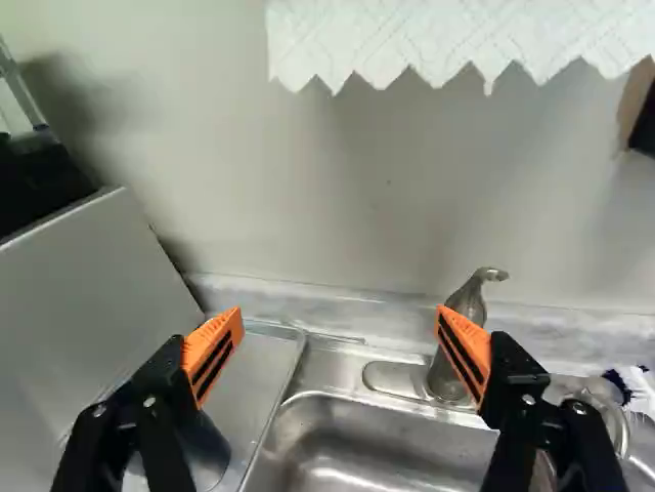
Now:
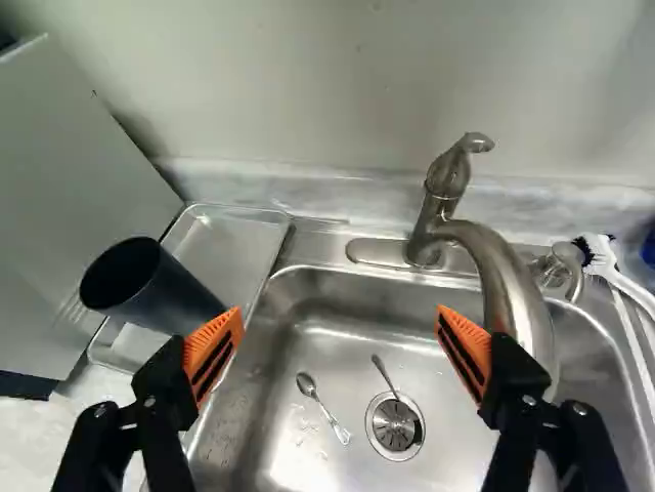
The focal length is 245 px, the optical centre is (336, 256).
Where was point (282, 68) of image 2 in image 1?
[313, 215]
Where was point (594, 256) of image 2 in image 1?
[631, 393]
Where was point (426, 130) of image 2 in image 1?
[438, 264]
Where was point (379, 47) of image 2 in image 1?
[394, 206]
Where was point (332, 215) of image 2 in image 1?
[349, 334]
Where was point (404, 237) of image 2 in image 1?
[424, 362]
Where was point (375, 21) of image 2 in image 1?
[391, 189]
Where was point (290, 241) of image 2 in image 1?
[305, 362]
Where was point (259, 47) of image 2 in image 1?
[296, 202]
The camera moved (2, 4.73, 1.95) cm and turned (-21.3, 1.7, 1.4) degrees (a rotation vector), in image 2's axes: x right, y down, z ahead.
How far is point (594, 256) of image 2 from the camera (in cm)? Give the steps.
In image 1: (631, 393)
Lens distortion: too large to triangulate
Estimated depth ≈ 35.2 cm
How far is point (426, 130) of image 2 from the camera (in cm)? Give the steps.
In image 1: (438, 264)
Lens distortion: small
Without the rotation = (438, 264) rotated by (21.3, -1.7, -1.4) degrees = (434, 167)
Parallax in y = 167 − 130 = 37 px
Pixels from centre = 167 − 256 = -89 px
Depth = (focal length × move down − pixels from centre × move ahead) ÷ parallax = (245 × 4.73 − (-89) × 1.95) ÷ 37 = (1158.85 − (-173.55)) ÷ 37 = 1332.4 ÷ 37 = 36.0 cm
